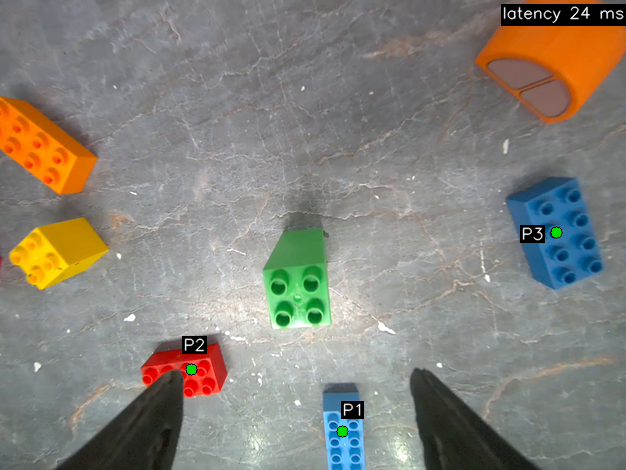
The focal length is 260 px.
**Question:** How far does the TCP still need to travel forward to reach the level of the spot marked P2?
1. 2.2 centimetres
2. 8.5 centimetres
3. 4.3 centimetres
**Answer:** 2

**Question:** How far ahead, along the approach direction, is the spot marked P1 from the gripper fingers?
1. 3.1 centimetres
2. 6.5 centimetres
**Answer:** 2

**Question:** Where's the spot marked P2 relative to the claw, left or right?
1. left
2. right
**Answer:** 1

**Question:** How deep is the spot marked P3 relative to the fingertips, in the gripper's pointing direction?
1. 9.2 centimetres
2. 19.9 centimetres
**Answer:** 1

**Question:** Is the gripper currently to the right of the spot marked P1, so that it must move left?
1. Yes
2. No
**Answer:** 2

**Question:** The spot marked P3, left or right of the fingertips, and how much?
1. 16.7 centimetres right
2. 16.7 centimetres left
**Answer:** 1

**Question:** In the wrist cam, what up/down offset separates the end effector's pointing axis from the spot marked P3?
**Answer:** 1.3 centimetres up

